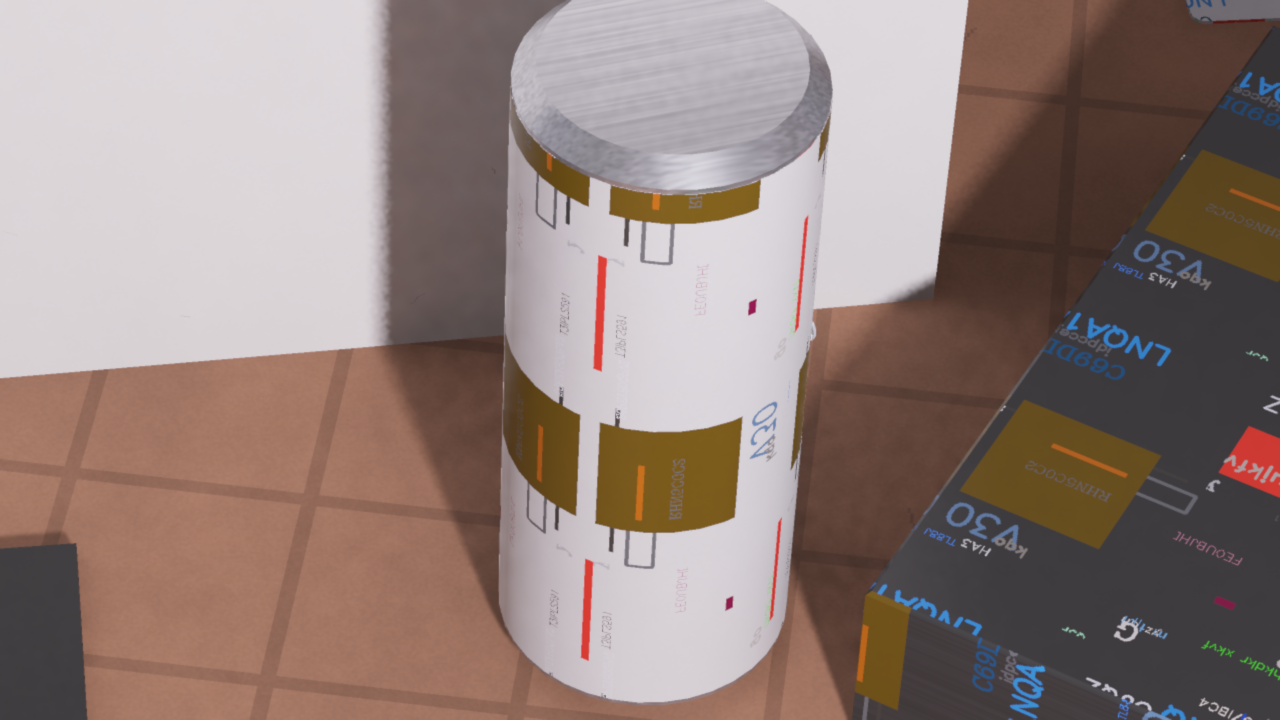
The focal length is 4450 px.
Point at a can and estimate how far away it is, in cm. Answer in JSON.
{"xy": [657, 338], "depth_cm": 73.6}
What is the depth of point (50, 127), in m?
0.817
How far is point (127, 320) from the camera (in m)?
0.855
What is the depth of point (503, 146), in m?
0.839
